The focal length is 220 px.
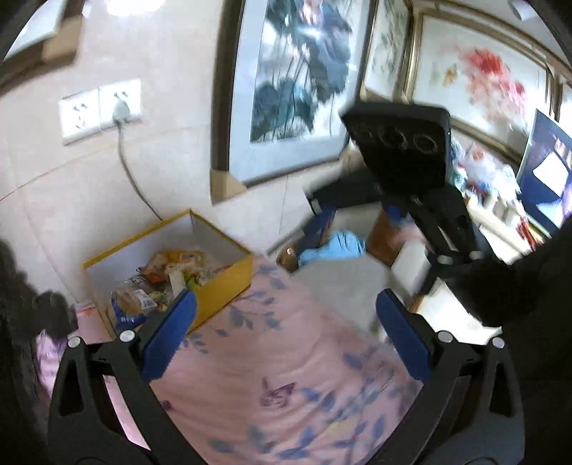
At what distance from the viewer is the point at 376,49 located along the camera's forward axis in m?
0.765

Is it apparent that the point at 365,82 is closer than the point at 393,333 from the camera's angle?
No

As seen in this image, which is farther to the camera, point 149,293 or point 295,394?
point 149,293

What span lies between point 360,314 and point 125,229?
0.796 metres

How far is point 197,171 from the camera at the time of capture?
0.486 meters

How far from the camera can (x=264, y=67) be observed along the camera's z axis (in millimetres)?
422

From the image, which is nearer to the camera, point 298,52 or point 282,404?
point 282,404

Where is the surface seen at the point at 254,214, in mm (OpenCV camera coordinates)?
(-104, -50, 735)

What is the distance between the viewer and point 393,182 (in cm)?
19.7

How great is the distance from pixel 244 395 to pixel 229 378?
4.3 cm

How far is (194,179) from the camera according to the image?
492 mm

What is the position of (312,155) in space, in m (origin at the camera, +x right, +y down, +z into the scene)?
(0.099, -0.270, 0.771)

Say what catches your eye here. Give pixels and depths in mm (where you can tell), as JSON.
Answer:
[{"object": "pink flowered cloth", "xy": [286, 376], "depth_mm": 345}, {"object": "blue cloth", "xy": [333, 247], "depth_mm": 1018}, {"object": "yellow box", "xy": [229, 283], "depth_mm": 414}, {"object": "wall socket", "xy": [100, 107]}]

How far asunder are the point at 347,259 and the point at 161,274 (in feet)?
2.638

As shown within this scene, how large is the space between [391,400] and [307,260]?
27.20 inches

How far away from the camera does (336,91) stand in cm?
67.8

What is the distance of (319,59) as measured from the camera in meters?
0.531

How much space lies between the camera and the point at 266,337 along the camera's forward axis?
40.8 cm
